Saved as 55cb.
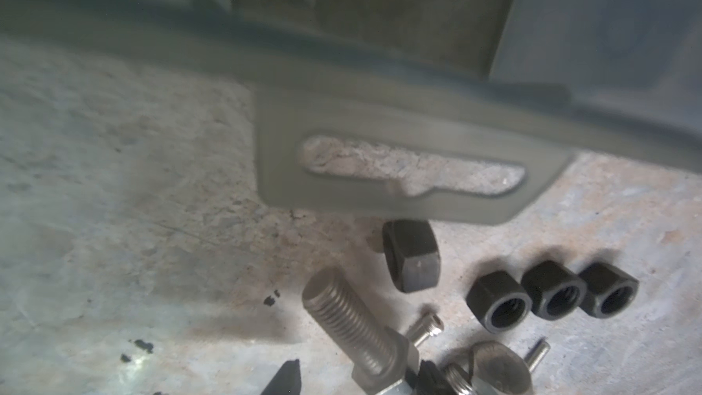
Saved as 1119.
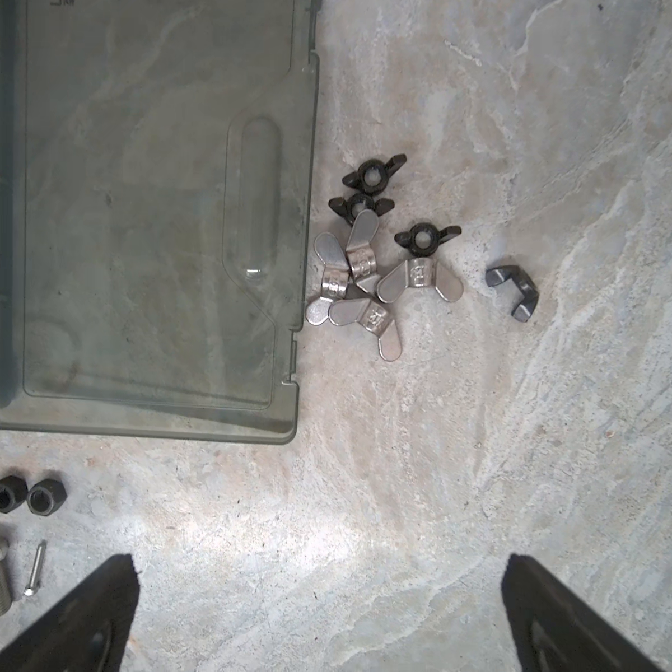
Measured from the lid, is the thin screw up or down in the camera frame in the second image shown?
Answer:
Down
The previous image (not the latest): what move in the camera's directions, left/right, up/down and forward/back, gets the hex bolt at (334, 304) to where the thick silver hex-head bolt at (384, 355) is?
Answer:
Right 1.6cm, down 1.9cm, forward 0.9cm
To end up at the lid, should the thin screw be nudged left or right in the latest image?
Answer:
Right
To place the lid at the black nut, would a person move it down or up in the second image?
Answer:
Down
